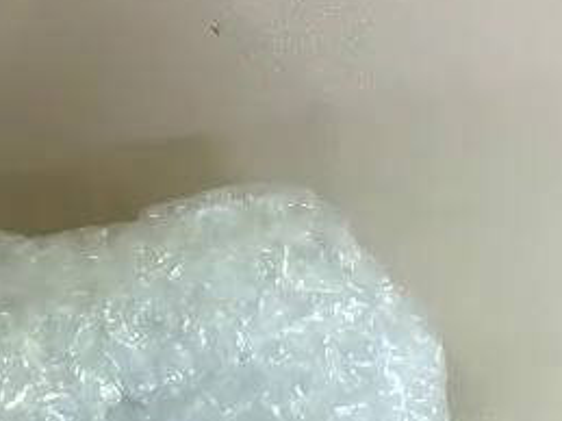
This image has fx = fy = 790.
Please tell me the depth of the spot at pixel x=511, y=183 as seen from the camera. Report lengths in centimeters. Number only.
14.3
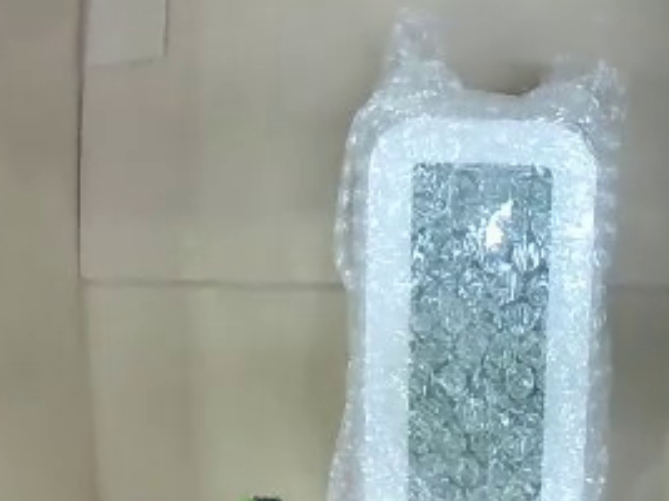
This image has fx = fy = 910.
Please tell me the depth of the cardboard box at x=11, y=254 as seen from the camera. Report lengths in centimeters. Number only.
29.6
